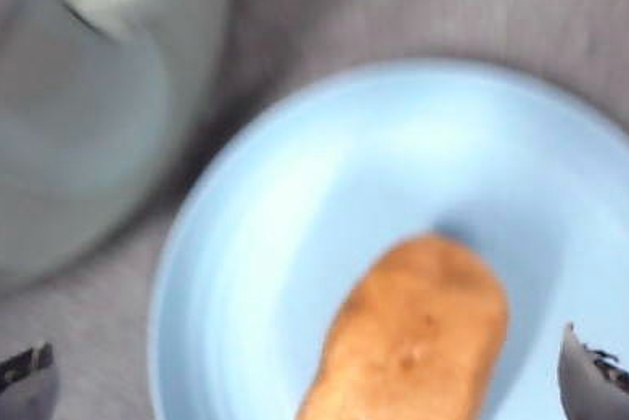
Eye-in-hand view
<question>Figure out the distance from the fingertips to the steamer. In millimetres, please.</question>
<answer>Approx. 132 millimeters</answer>
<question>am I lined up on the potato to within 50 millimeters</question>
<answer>No</answer>
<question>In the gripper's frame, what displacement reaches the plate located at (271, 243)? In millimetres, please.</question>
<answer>17 millimeters to the left, then 41 millimeters down, then 153 millimeters forward</answer>
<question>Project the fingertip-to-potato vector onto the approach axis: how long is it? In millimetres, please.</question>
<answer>Approx. 80 millimeters</answer>
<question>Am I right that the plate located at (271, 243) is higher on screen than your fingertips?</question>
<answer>Yes</answer>
